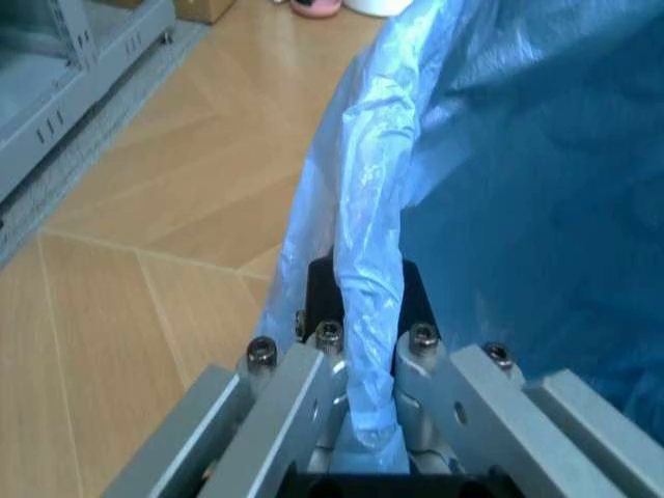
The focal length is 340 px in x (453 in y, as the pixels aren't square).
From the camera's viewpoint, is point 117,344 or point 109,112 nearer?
point 117,344

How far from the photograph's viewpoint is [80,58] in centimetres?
73.3

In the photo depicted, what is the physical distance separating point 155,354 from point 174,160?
36.7 centimetres

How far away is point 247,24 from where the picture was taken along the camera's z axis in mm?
1182

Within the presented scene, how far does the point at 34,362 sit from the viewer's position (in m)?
0.475

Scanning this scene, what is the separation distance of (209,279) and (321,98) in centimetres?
53.8

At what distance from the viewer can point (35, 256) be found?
56.9 cm

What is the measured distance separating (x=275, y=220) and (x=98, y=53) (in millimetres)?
545

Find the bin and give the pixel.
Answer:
(518, 208)

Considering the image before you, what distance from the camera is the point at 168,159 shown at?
0.740 m

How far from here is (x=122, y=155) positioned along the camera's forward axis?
736 millimetres

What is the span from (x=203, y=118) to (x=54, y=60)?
12.67 inches

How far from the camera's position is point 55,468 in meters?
0.415

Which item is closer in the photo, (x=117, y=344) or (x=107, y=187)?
(x=117, y=344)

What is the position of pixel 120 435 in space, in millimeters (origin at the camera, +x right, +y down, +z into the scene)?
(-277, 184, 441)

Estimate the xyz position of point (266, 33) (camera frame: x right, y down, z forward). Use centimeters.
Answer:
(-21.8, -56.2, 115.1)

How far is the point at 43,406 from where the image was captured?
0.448 metres

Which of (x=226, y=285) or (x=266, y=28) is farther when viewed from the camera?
(x=266, y=28)
